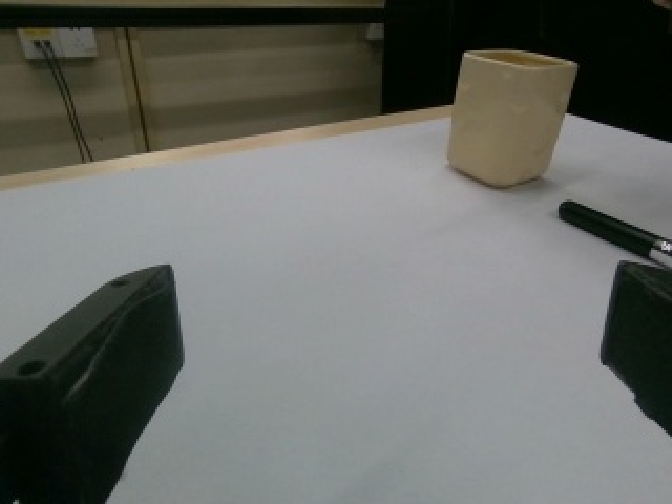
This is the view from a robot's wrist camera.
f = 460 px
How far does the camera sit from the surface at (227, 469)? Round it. 18 cm
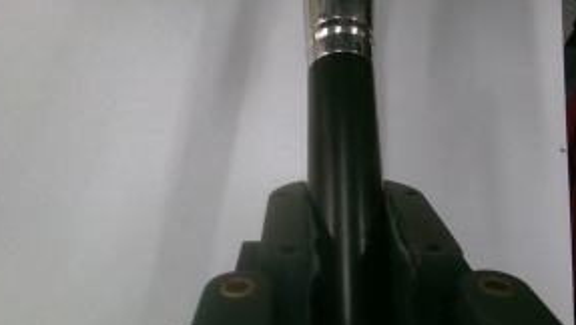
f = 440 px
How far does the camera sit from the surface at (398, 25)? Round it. 21 cm
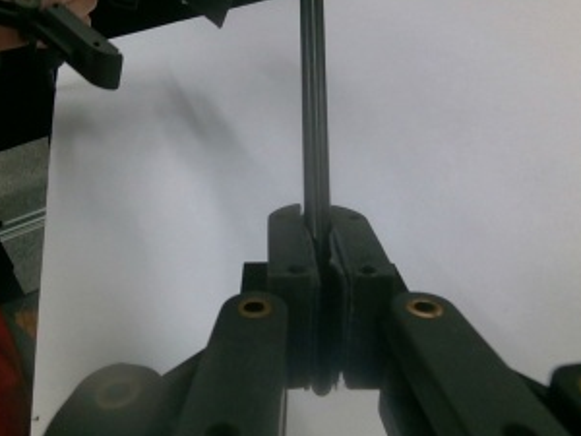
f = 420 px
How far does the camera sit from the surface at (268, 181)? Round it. 25 cm
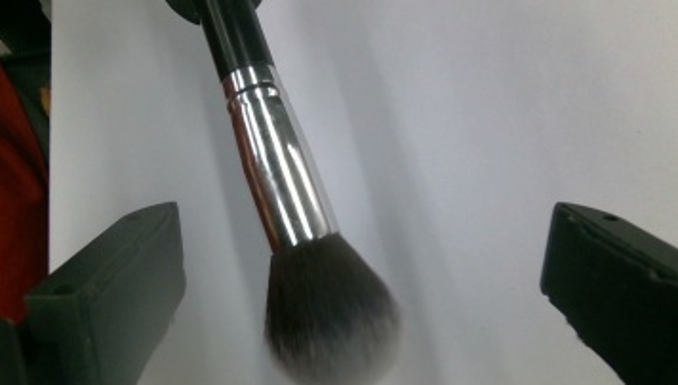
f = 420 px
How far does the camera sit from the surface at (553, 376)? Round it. 17 cm
